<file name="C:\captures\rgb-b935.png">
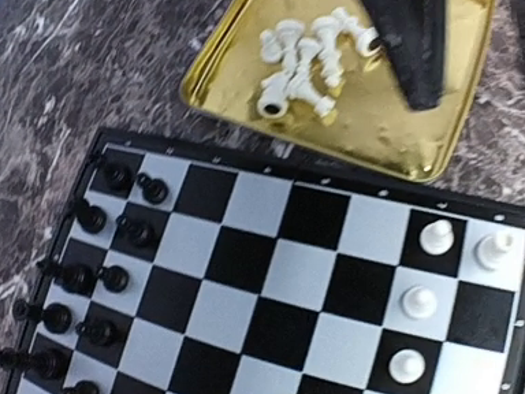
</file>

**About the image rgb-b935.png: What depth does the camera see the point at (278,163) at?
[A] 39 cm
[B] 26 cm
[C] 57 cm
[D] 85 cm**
B

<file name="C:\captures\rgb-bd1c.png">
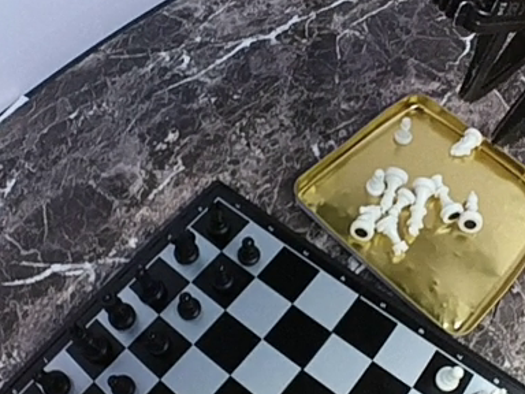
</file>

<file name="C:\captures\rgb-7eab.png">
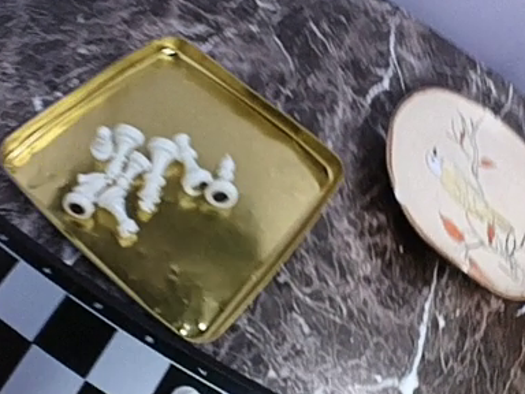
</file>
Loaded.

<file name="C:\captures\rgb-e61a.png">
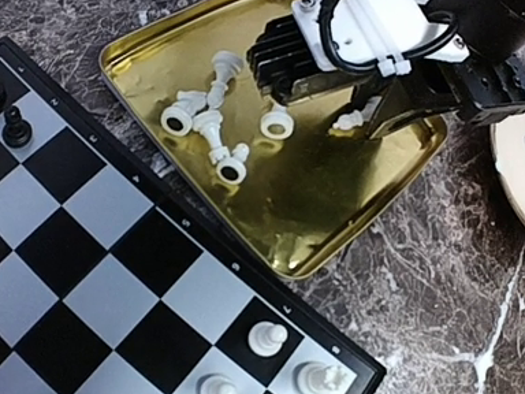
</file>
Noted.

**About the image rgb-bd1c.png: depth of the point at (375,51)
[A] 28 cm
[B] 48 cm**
B

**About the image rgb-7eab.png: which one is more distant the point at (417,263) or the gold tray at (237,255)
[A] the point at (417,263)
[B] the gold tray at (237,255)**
A

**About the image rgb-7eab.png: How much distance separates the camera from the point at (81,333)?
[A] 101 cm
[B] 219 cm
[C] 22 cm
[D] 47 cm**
C

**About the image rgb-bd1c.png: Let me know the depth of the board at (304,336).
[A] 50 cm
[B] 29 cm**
B

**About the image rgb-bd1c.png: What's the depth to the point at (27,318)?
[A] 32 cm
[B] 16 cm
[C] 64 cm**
A

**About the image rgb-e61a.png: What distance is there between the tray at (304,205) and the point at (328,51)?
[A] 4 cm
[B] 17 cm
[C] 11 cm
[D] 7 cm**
C

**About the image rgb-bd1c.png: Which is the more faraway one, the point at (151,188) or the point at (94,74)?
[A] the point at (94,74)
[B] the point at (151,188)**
A

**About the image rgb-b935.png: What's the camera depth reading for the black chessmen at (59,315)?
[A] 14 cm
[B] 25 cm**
B

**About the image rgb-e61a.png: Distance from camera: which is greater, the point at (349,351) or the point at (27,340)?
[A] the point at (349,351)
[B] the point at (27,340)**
A

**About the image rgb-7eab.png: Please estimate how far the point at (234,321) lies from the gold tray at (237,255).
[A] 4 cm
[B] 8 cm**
A

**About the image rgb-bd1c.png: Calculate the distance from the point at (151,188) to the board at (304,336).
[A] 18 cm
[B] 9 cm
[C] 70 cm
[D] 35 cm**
A

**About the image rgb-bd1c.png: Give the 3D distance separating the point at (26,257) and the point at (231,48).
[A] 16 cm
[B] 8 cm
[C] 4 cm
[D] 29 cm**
D

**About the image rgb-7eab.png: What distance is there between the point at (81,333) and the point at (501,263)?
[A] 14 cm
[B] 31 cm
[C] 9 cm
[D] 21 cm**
B

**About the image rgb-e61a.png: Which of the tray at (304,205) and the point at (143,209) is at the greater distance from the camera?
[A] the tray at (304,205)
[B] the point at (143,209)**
A

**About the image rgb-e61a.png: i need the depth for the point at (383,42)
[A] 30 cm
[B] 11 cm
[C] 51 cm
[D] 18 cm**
D

